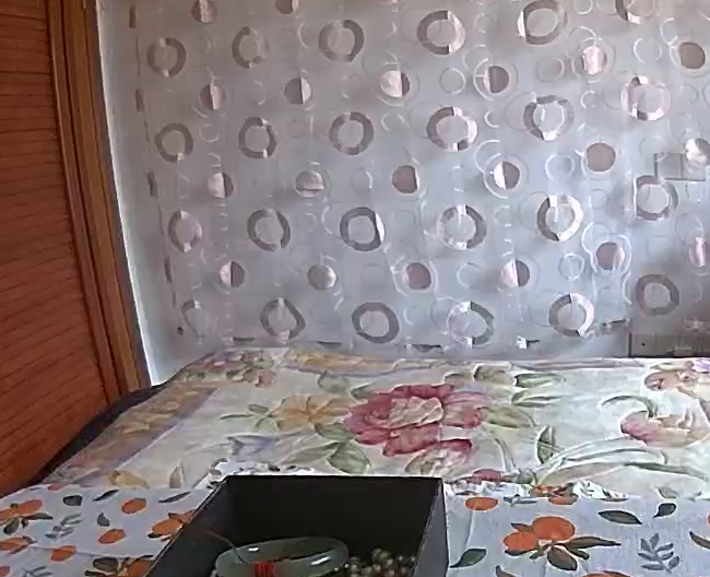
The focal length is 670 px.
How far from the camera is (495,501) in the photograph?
0.412 m

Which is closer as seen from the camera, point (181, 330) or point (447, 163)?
point (447, 163)

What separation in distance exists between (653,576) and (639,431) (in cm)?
82.7

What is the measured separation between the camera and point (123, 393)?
1504 mm

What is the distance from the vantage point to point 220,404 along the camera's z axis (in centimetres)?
134.1

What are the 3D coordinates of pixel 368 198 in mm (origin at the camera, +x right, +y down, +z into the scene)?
(42, -299, 2214)

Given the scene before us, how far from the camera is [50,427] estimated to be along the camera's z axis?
124.4 cm

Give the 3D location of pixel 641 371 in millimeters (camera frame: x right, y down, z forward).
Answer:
(590, 151, 1297)

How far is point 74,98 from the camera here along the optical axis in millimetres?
1373

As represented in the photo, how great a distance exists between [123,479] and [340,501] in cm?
76.2

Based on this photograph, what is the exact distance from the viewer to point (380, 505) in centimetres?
34.5

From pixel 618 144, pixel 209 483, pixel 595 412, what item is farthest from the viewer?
pixel 618 144

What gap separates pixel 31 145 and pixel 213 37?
1.140 m

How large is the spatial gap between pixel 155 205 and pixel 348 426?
1.471 m

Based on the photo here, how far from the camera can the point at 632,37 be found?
1.892m

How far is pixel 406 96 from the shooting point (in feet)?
6.946

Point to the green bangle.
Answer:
(282, 561)

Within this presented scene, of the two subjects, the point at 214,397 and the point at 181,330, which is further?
the point at 181,330
